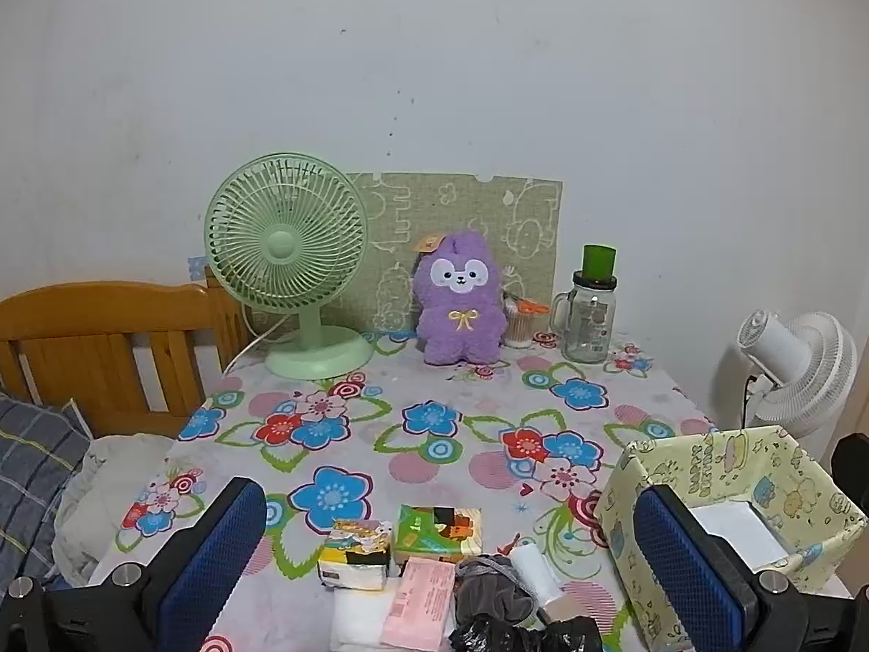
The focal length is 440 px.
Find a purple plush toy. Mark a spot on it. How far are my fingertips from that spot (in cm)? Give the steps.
Where the fingertips would meet: pixel (447, 470), depth ≈ 13.1 cm
Purple plush toy: pixel (460, 299), depth ≈ 67.7 cm
Forward = object depth - fingertip depth = 67.7 - 13.1 = 54.6 cm
Right of the fingertips ≈ 1.9 cm
Down from the fingertips ≈ -12.0 cm
Total distance = √(forward² + right² + down²) = √(54.6² + 1.9² + (-12.0)²) = 55.9 cm
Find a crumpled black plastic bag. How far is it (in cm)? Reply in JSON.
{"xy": [527, 650], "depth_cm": 24.2}
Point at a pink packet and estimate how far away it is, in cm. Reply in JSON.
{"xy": [419, 604], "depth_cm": 27.5}
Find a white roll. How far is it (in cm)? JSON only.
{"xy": [534, 575], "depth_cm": 31.3}
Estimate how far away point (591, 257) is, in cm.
65.4
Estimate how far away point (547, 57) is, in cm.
62.4
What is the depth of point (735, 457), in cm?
35.5
